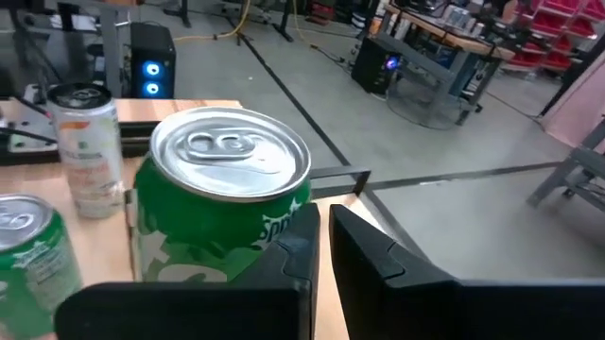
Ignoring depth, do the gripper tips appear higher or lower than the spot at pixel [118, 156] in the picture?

lower

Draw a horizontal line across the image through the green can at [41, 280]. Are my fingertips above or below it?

above

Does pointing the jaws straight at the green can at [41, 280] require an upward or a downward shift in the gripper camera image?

down

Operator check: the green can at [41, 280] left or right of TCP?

left

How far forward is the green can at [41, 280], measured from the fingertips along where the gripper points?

9.0 centimeters

